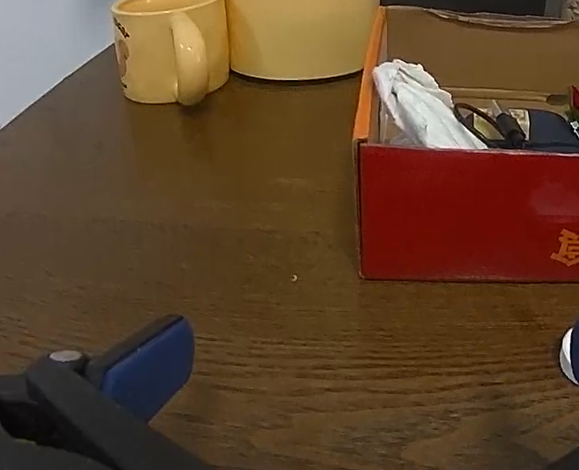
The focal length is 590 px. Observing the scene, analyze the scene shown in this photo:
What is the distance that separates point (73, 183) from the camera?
370 mm

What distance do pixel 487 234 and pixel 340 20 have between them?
281 mm

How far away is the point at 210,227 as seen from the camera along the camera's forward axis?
319 mm

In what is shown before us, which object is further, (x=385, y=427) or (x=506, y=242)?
(x=506, y=242)

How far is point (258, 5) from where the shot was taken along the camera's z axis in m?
0.454

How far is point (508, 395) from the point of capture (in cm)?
21.1

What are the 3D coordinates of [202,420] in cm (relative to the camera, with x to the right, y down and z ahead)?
(-3.4, 7.0, 21.7)

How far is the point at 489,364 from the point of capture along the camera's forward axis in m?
0.224

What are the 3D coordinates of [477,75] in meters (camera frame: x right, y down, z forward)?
(0.143, -0.122, 0.428)

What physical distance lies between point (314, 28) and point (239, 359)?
1.015 feet

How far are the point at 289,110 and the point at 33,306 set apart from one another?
9.64 inches

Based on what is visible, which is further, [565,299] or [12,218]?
[12,218]

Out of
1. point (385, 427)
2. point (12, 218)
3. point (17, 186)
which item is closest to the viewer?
point (385, 427)

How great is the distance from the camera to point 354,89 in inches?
18.22

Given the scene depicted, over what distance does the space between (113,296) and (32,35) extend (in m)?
0.693

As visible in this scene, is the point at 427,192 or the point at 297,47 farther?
the point at 297,47

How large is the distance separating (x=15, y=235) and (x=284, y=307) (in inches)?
6.88

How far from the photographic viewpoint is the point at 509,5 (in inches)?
21.08

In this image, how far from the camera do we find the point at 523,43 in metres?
0.405

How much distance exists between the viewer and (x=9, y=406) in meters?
0.090

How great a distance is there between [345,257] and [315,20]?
246mm

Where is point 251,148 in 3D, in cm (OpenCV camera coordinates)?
(-2.6, -5.7, 39.3)

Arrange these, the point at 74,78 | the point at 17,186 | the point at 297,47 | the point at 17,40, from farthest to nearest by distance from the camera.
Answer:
1. the point at 17,40
2. the point at 74,78
3. the point at 297,47
4. the point at 17,186
